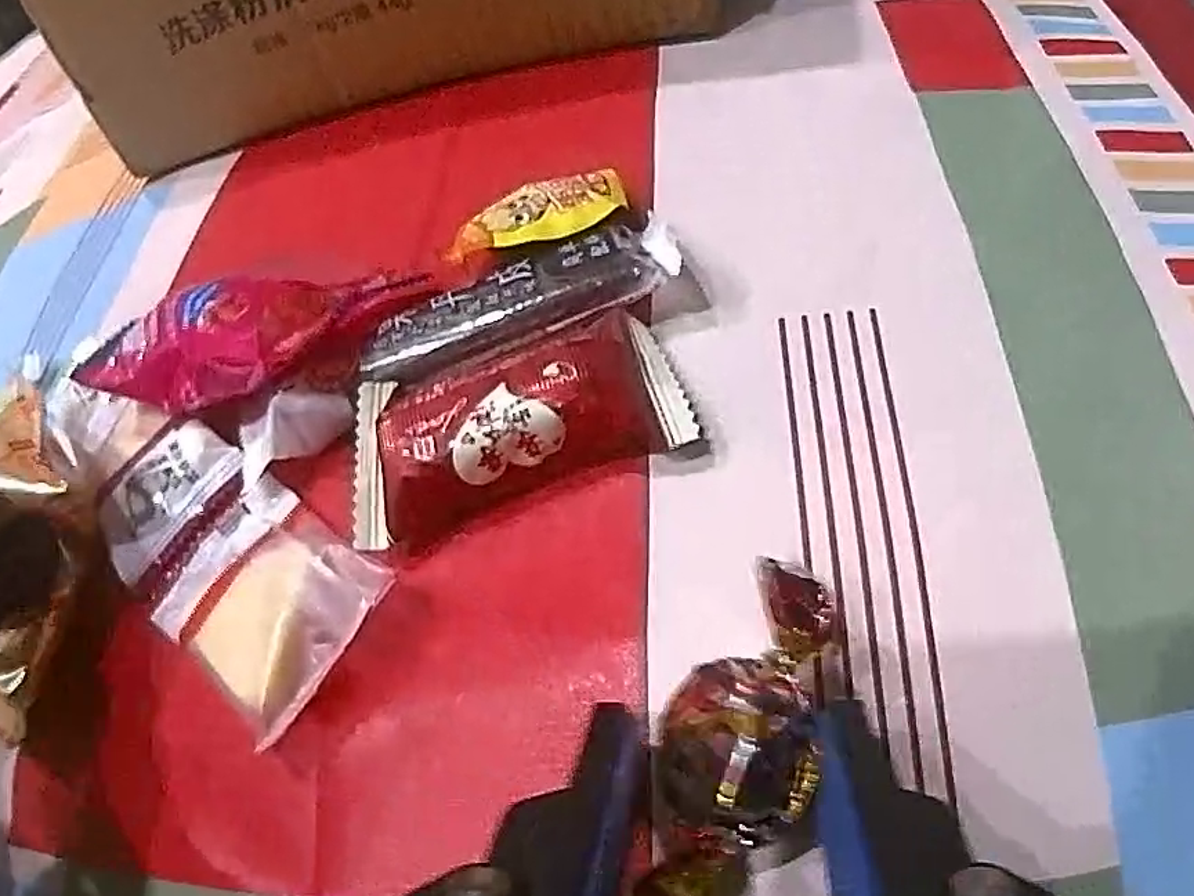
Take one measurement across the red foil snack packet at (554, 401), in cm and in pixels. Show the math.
True span: about 6.4 cm
Endpoints: (355, 481), (664, 357)
Apparent span = sqrt((664 - 355)^2 + (481 - 357)^2) = 333 px
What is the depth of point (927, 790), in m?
0.123
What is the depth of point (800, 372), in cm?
16.7
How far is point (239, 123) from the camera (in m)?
0.247
